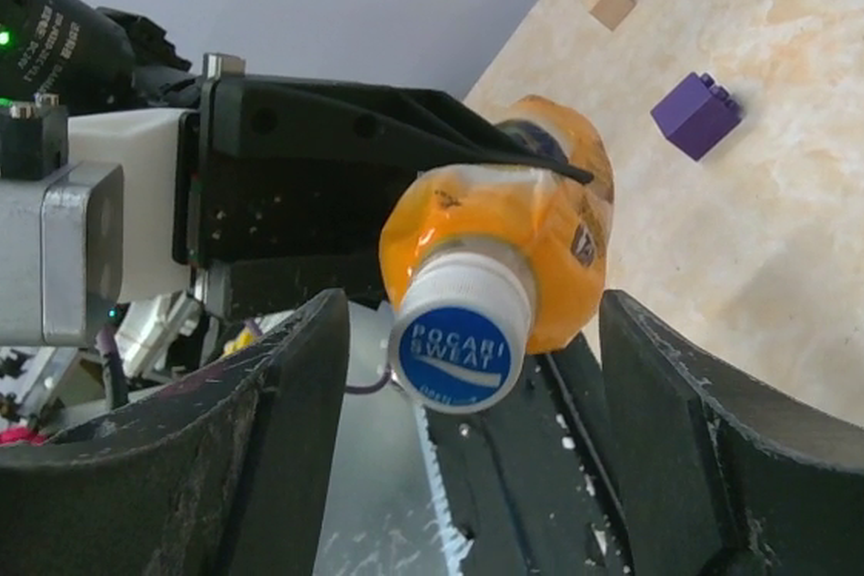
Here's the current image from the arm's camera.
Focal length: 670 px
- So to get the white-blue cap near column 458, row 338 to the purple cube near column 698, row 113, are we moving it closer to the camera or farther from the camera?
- farther
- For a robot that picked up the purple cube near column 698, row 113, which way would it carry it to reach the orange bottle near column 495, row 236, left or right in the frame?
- left
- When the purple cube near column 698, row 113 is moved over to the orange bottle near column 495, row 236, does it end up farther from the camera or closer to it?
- closer
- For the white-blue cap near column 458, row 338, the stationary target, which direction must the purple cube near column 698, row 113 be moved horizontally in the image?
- left
